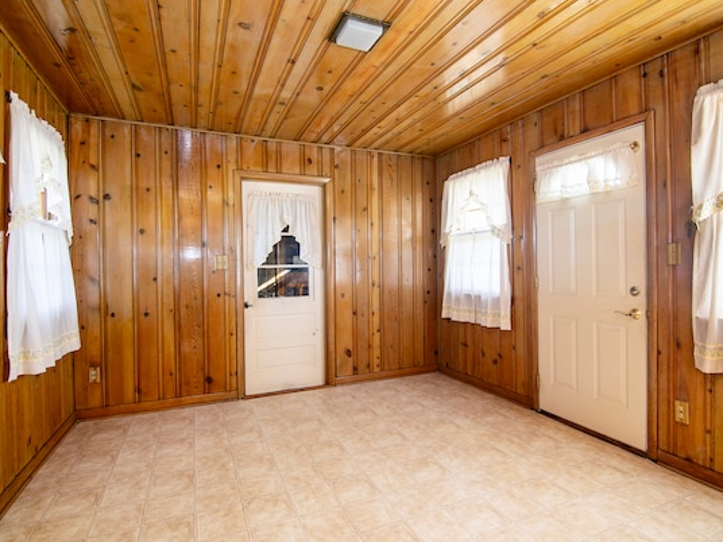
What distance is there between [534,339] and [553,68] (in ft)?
7.11

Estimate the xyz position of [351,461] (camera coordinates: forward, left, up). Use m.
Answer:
(2.64, 0.07, -1.28)

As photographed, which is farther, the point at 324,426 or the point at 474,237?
the point at 474,237

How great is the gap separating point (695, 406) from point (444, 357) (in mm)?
2586

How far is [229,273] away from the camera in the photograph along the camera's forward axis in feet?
12.8

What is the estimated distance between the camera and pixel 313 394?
13.3 ft

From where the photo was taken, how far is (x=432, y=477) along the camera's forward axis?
2418 millimetres

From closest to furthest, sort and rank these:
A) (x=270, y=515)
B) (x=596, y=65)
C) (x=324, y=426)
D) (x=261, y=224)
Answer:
(x=270, y=515) < (x=596, y=65) < (x=324, y=426) < (x=261, y=224)

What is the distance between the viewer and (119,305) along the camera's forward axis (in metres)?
3.53

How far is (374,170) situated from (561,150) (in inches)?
79.2

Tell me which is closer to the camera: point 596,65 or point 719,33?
point 719,33

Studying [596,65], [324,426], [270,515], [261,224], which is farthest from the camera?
[261,224]

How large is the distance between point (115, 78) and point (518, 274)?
358cm

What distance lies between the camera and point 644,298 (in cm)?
266

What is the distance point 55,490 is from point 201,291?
6.10 ft

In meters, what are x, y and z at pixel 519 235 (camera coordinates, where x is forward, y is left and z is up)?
(3.65, -1.47, 0.33)

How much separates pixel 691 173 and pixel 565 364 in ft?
5.37

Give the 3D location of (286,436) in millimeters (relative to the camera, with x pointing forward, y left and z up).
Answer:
(3064, 584, -1287)

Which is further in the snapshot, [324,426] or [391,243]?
[391,243]

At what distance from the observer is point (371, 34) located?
2209mm

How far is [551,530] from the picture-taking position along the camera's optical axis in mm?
1931

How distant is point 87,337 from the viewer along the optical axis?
11.2 feet

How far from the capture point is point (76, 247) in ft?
11.1
